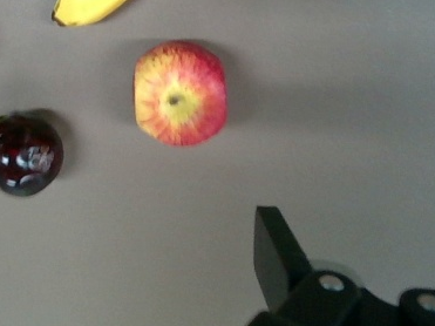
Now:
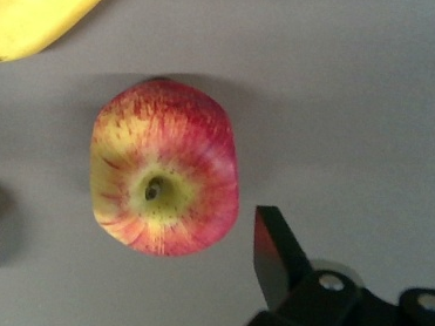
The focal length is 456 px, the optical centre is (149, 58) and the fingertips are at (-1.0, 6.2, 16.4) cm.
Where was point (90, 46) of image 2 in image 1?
[131, 19]
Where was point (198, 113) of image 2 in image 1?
[202, 54]
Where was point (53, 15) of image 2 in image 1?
out of view
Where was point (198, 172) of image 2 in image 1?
[202, 88]
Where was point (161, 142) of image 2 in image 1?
[180, 69]
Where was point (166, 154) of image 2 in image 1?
[182, 76]
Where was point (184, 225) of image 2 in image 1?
[193, 122]
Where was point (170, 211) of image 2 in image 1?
[184, 114]
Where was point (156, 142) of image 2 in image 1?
[177, 68]
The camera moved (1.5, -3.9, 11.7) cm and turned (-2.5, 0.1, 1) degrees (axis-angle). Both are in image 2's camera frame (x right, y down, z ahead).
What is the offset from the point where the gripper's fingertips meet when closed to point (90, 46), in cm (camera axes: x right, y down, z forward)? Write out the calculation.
In image 1: (131, 19)
Lens distortion: small
With the camera's turn undone = (131, 19) rotated by (2.5, -0.1, -1) degrees = (129, -1)
Parallax in y = -1 - 46 = -47 px
Pixels from centre = -1 - 58 = -59 px
Depth = (focal length × move down - pixels from centre × move ahead) / parallax = (456 × (-3.9) - (-59) × 11.7) / (-47) = (-1778.4 - (-690.3)) / (-47) = -1088.1 / (-47) = 23.2 cm
Right of the camera = (x - centre x) × depth / focal length = (90 - 149) × 23.2 / 456 = -3.0 cm
Down from the camera = (y - centre y) × depth / focal length = (46 - 58) × 23.2 / 456 = -0.6 cm
Offset = (right, down, depth) - fingertips = (-3.0, -0.6, 23.2) - (-1.0, 6.2, 16.4) = (-2.0, -6.8, 6.8) cm
If I closed now, would that point be between the fingertips? no
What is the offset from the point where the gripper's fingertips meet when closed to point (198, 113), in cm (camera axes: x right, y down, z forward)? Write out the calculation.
In image 1: (202, 54)
Lens distortion: small
With the camera's turn undone = (202, 54) rotated by (2.5, -0.1, -1) degrees = (201, 33)
Parallax in y = 33 - 113 = -80 px
Pixels from centre = 33 - 58 = -25 px
Depth = (focal length × move down - pixels from centre × move ahead) / parallax = (456 × (-3.9) - (-25) × 11.7) / (-80) = (-1778.4 - (-292.5)) / (-80) = -1485.9 / (-80) = 18.6 cm
Right of the camera = (x - centre x) × depth / focal length = (198 - 149) × 18.6 / 456 = 2.0 cm
Down from the camera = (y - centre y) × depth / focal length = (113 - 58) × 18.6 / 456 = 2.2 cm
Offset = (right, down, depth) - fingertips = (2.0, 2.2, 18.6) - (-1.0, 6.2, 16.4) = (3.0, -4.0, 2.2) cm
If I closed now, would that point be between the fingertips? no
